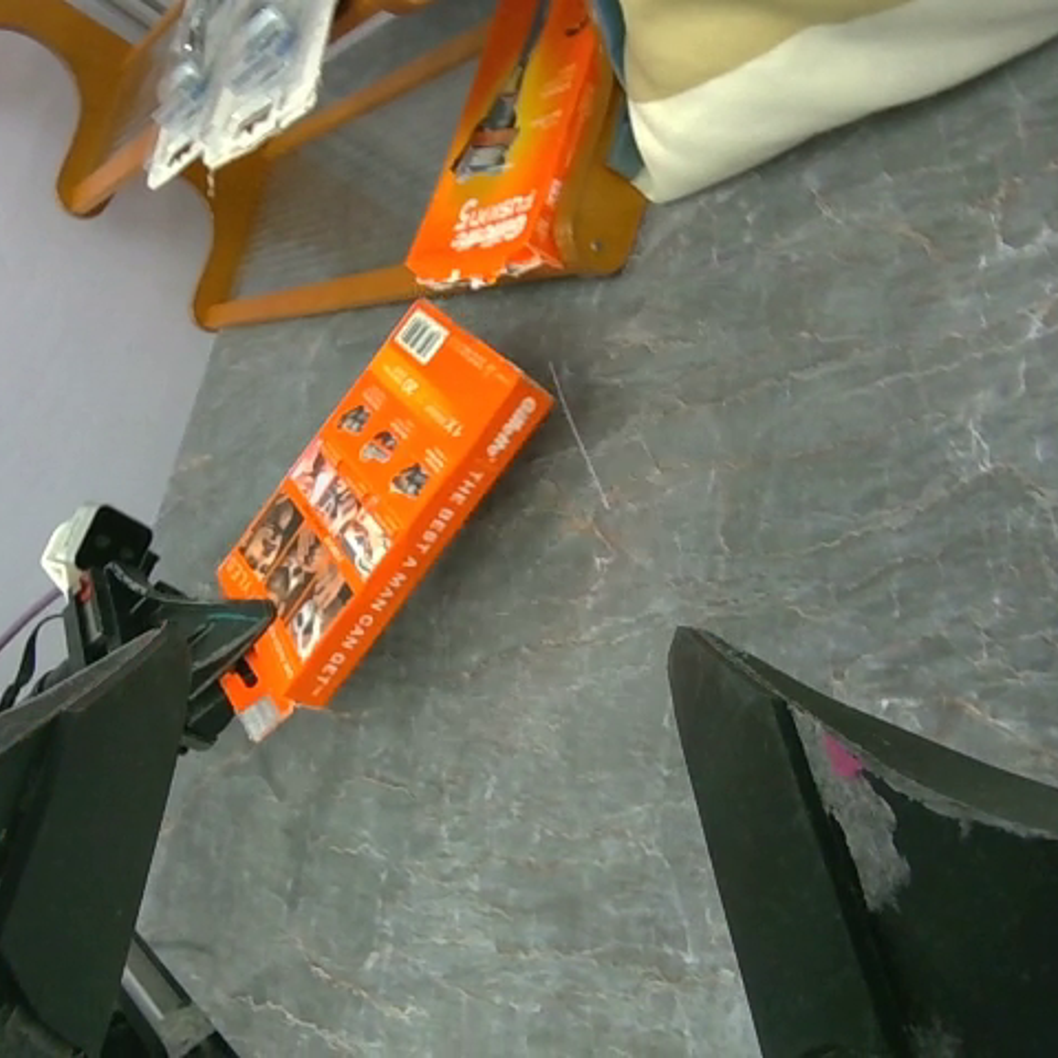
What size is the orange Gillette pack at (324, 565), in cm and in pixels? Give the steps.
Physical size ≈ 20.4 cm
Edge pixels: (228, 695), (488, 347)
Size in the image = √((488 - 228)² + (695 - 347)²) = 434 px
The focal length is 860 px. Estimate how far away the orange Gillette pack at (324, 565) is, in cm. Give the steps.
Depth = focal length · physical size / size in the image = 860 · 20.4 / 434 = 40.4 cm
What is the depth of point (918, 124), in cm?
31.1
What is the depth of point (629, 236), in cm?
39.9
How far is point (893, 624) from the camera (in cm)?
26.6
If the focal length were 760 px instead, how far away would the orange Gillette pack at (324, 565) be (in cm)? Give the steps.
Depth = focal length · physical size / size in the image = 760 · 20.4 / 434 = 35.7 cm
